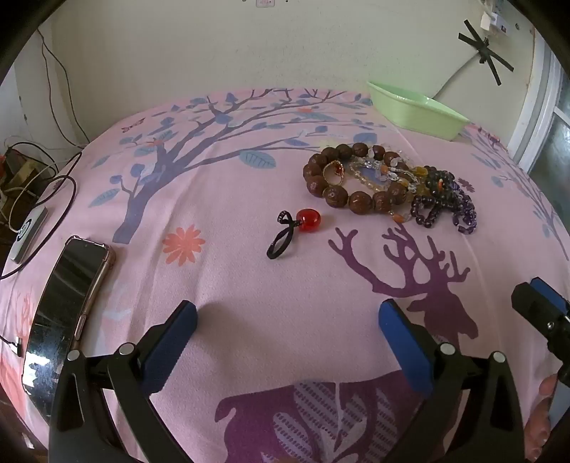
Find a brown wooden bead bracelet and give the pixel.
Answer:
[321,185]

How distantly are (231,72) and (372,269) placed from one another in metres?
0.455

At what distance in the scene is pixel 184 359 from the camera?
0.096 metres

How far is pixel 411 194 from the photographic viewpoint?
157mm

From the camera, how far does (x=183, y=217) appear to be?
6.11 inches

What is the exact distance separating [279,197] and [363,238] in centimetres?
7.1

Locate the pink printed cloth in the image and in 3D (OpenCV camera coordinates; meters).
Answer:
(249, 285), at (-0.020, 0.025, 0.123)

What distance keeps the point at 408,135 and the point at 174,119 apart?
39.3 cm

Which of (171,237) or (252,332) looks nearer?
(252,332)

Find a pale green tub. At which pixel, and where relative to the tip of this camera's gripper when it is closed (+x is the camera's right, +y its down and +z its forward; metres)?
(417, 107), offset (0.199, -0.239, 0.108)

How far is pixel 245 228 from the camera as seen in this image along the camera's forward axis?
14.8 centimetres

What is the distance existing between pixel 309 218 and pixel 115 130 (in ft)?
1.642

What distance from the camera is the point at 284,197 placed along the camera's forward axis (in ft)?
0.549

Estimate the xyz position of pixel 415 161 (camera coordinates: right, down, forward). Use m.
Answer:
(0.152, -0.095, 0.212)

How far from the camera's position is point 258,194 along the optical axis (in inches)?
6.66

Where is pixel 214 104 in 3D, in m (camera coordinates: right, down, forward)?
(-0.138, -0.270, 0.349)

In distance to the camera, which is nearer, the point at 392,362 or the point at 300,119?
the point at 392,362

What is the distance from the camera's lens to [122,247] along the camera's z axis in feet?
0.451

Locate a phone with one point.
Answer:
(68, 303)

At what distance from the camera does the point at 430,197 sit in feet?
0.520

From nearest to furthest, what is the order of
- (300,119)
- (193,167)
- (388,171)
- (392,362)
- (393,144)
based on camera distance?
(392,362), (388,171), (193,167), (393,144), (300,119)
